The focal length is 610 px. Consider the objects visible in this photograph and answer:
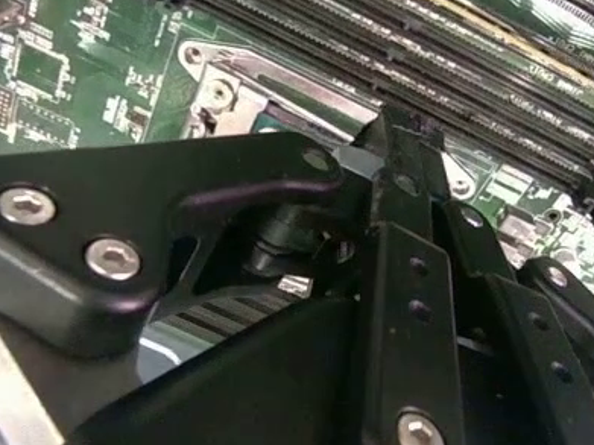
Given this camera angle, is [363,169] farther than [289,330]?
Yes

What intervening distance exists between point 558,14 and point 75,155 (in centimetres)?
13.3

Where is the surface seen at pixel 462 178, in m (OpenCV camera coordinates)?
(0.053, -0.014, 0.189)

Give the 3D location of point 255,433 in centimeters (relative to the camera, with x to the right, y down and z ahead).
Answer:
(-0.4, 2.2, 6.5)

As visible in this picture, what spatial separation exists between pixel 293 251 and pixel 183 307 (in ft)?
0.072

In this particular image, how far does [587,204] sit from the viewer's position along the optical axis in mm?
172

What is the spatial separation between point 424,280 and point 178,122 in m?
0.132

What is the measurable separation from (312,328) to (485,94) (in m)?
0.116

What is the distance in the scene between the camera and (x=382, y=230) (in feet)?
0.316

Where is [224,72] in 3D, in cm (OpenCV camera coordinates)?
(-2.2, -4.5, 18.1)

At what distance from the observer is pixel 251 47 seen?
18.1 cm

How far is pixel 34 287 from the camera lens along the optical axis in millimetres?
69

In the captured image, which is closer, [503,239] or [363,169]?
[363,169]

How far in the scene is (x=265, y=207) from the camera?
105 mm

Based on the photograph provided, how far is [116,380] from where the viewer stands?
0.238 ft

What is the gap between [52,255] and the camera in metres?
0.069

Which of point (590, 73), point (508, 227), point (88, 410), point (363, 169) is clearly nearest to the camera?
point (88, 410)

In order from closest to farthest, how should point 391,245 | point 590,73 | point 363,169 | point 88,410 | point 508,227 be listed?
1. point 88,410
2. point 391,245
3. point 363,169
4. point 590,73
5. point 508,227

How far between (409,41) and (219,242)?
0.093 meters

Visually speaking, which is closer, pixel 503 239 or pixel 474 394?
pixel 474 394

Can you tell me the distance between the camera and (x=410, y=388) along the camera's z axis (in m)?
0.069

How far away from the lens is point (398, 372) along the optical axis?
7.0 cm

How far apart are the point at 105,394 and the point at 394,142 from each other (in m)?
0.086
